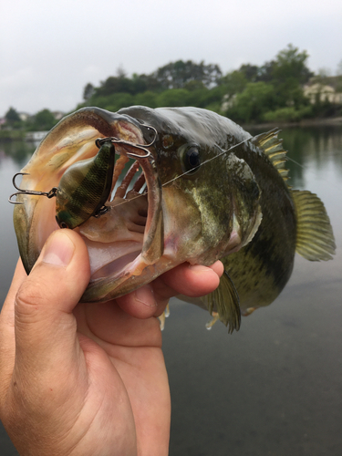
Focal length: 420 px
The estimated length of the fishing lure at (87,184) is 6 cm.
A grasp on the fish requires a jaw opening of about 8 cm.
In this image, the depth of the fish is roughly 18 cm.
